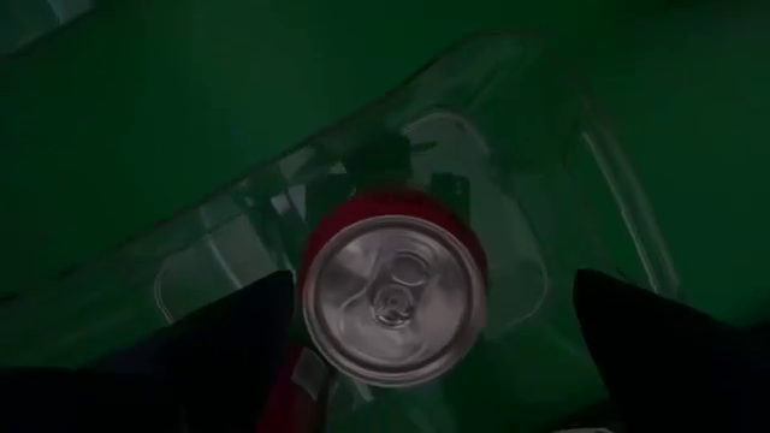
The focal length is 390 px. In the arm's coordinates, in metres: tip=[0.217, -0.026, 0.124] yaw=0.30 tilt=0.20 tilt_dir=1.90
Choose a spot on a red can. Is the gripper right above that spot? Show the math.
Red can: pixel (394, 298)
Going straight down, the gripper lands at: (419, 262)
Offset right in the image ~ -0.008 m
Offset up in the image ~ -0.013 m
Image right, in the arm's axes = (cos(yaw), sin(yaw)) = (cos(0.30), sin(0.30)) = (0.955, 0.296)
Image up, in the arm's axes = (-sin(yaw), cos(yaw)) = (-0.296, 0.955)
Move = offset right * image right + offset up * image up = -0.008 * (0.955, 0.296) + (-0.013) * (-0.296, 0.955) = (-0.004, -0.015) m
New position = tip + move = (0.217, -0.026) + (-0.004, -0.015) = (0.213, -0.041) m
Length of the move = sqrt((-0.004)**2 + (-0.015)**2) = 0.016 m
Lined up (within 0.02 m)? 0.016 < 0.02, so yes
